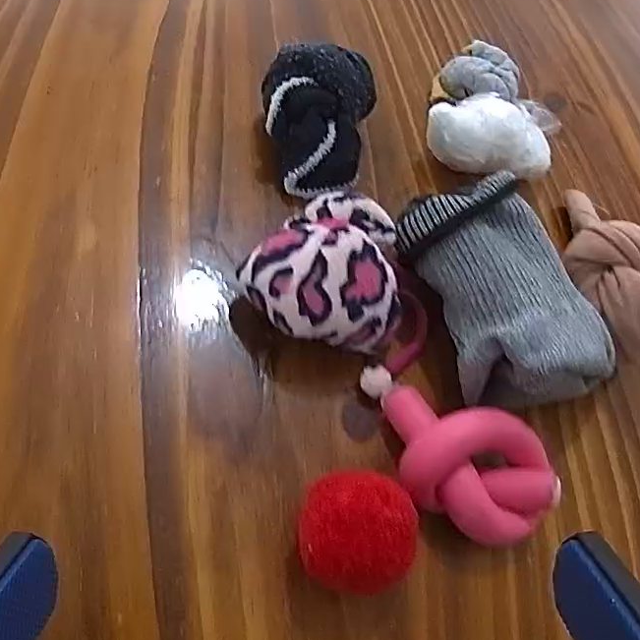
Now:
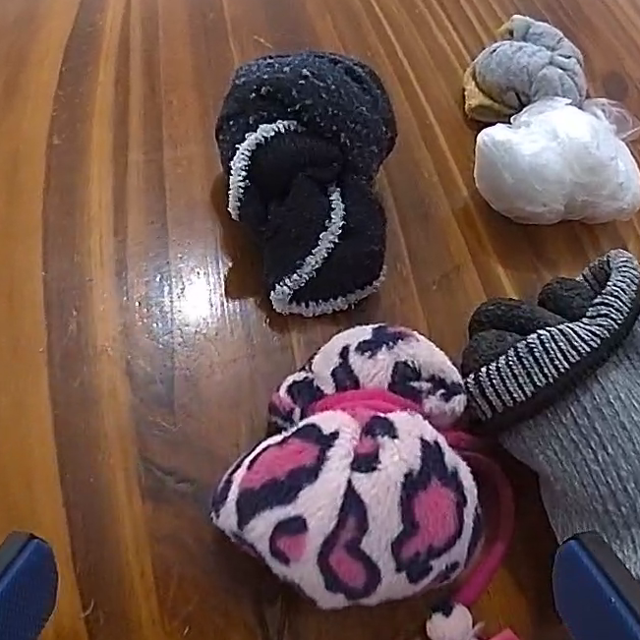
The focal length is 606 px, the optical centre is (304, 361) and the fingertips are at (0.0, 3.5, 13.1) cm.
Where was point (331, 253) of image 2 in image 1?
[325, 157]
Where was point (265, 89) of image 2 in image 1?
[297, 57]
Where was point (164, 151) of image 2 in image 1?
[224, 95]
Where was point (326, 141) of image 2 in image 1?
[330, 92]
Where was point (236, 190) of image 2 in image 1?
[272, 113]
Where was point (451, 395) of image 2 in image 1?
[386, 232]
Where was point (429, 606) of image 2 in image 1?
[362, 363]
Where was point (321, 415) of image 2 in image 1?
[307, 225]
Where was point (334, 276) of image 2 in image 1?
[326, 174]
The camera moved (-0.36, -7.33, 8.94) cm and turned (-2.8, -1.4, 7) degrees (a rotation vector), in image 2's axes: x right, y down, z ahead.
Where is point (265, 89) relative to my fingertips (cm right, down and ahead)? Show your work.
Same point in image 1: (297, 57)
Lens distortion: too large to triangulate
Estimated depth ~ 14.6 cm
Right of the camera ~ -1.0 cm
Down from the camera ~ -7.1 cm
From the fingertips = (right, down, depth) - fingertips = (-1.0, -7.1, 14.6) - (0.0, 3.5, 13.1) = (-1.0, -10.6, 1.5) cm
Between the fingers? no
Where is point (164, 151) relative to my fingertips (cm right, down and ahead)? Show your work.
Same point in image 1: (224, 95)
Lens distortion: too large to triangulate
Estimated depth ~ 19.0 cm
Right of the camera ~ -4.7 cm
Down from the camera ~ -7.0 cm
From the fingertips = (right, down, depth) - fingertips = (-4.7, -7.0, 19.0) - (0.0, 3.5, 13.1) = (-4.7, -10.5, 5.9) cm
Between the fingers? no
